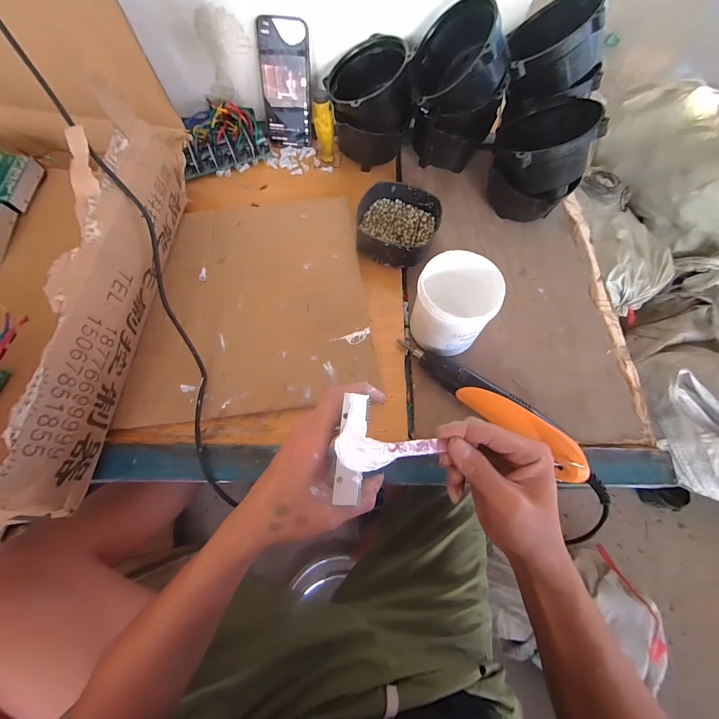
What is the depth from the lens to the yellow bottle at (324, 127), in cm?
53.5
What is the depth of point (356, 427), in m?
0.238
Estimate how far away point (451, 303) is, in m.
0.361
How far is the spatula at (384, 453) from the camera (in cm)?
24.9
